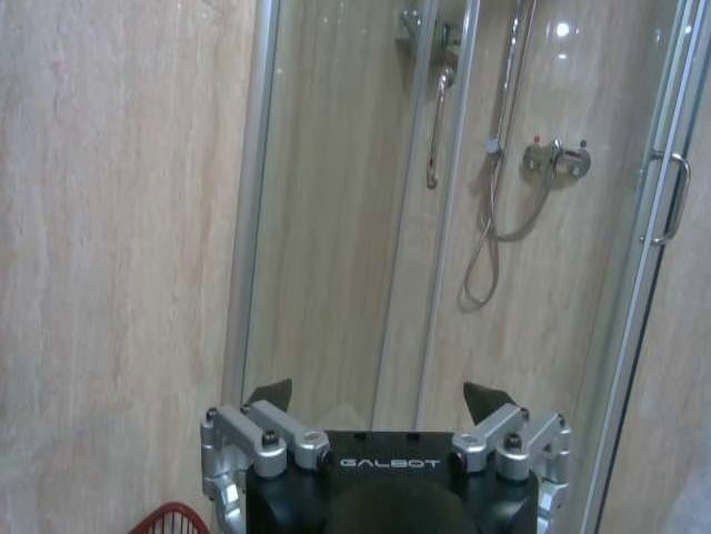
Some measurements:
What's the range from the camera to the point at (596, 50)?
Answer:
The point at (596, 50) sits about 50.9 in away.
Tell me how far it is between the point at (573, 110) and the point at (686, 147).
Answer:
Around 19.4 in.
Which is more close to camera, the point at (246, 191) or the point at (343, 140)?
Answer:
The point at (343, 140) is closer to the camera.
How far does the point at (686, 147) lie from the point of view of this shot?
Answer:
It's 34.4 in away.
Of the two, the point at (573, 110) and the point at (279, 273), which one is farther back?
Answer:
The point at (573, 110) sits farther back.
